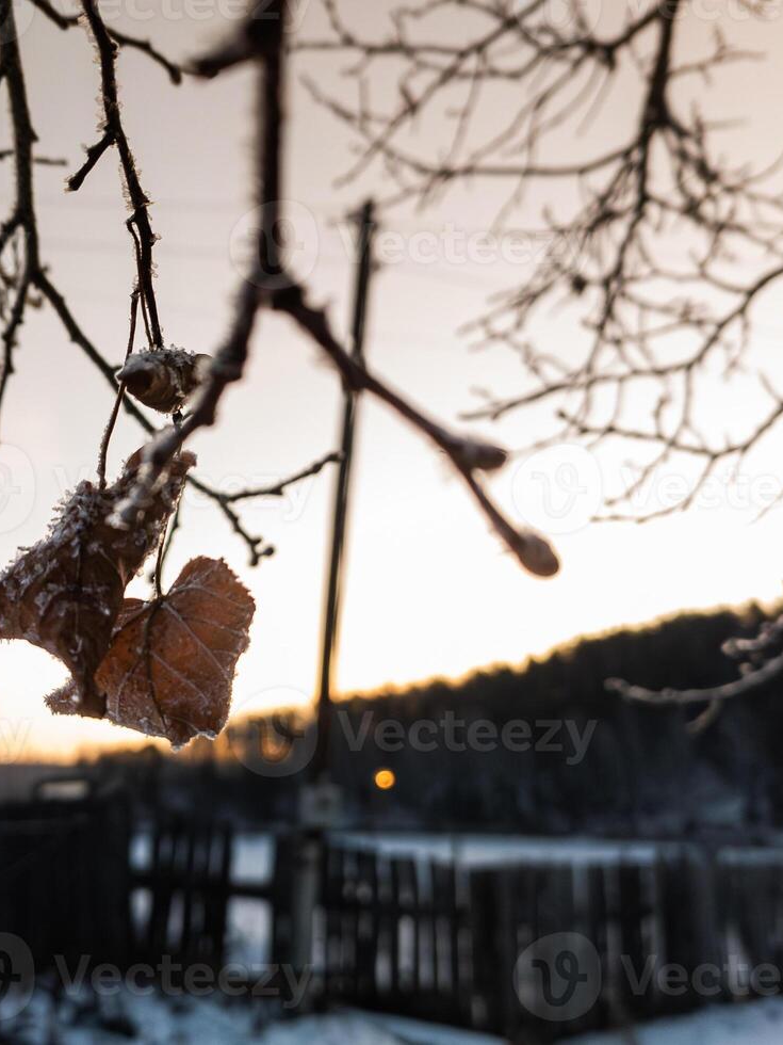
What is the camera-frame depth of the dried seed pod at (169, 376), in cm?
60.3
